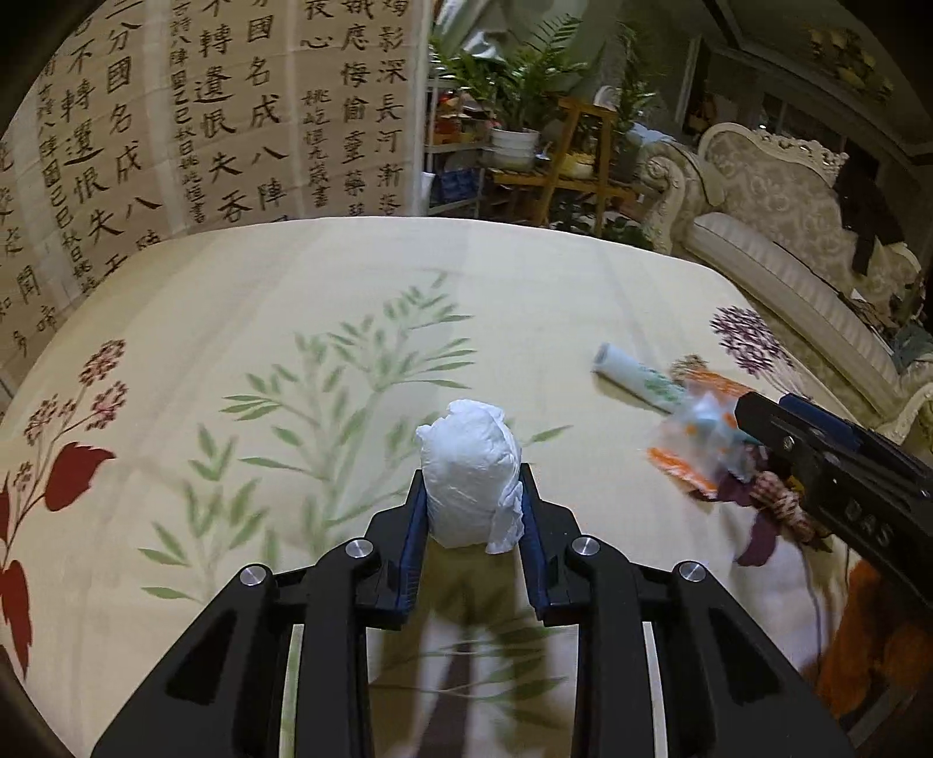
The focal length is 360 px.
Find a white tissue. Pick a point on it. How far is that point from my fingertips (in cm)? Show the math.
Where the fingertips would meet: pixel (470, 485), depth ≈ 13.1 cm
White tissue: pixel (471, 456), depth ≈ 10.1 cm
Ahead = object depth − fingertip depth = 10.1 − 13.1 = -3.0 cm
Right of the fingertips ≈ 0.0 cm
Down from the fingertips ≈ -1.6 cm
Distance = √(ahead² + right² + down²) = √((-3.0)² + 0.0² + (-1.6)²) = 3.4 cm
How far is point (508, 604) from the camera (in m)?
0.115
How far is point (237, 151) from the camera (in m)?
0.497
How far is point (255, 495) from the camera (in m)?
0.131
